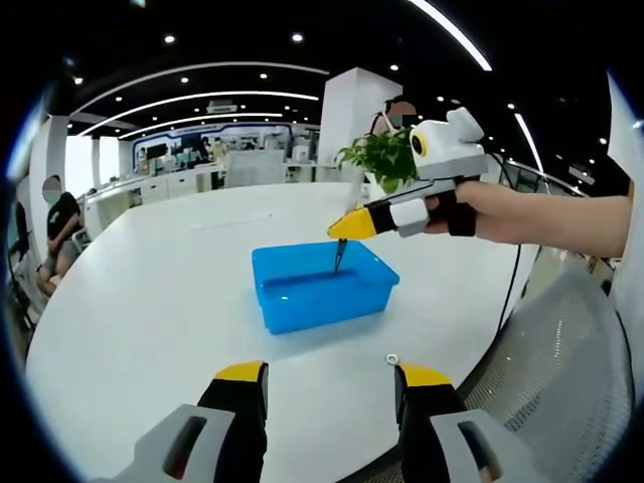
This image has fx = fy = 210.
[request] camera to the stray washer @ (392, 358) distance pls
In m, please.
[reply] 0.21
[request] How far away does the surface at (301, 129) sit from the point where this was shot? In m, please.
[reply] 4.32
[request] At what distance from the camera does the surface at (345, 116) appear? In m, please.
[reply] 2.63
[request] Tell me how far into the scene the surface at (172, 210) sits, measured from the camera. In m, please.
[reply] 0.62
